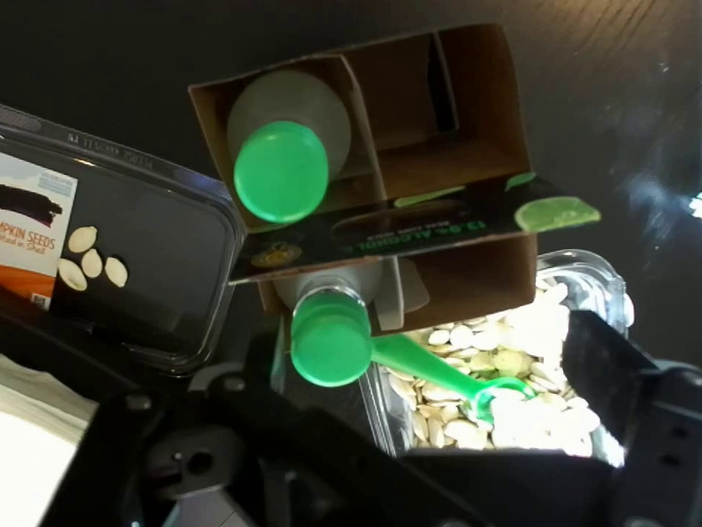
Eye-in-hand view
Operator: Can you tell how far the cardboard box at (475,88) is from the camera, in centimeters? Answer in JSON.
Robot: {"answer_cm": 26.0}
Operator: Kindly provide the distance between the plastic lid at (161,241) and the cardboard box at (475,88). [centimeters] Answer in JSON.
Robot: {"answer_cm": 19.3}
Operator: Which one is farther, camera-wise: point (180,222) or point (262,153)? Answer in JSON.
Robot: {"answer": "point (180,222)"}
Operator: Distance, point (238,56) to point (262,153), in centimeters? Answer in JSON.
Robot: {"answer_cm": 16.6}
Operator: Estimate the camera's range to the plastic lid at (161,241). [centimeters] Answer in JSON.
Robot: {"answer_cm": 31.3}
Operator: Which has the lower depth value, point (157,446) or point (238,56)? Answer in JSON.
Robot: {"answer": "point (157,446)"}
Operator: How far is point (180,91) to point (529,405), in centimeters? Answer in JSON.
Robot: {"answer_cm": 26.5}
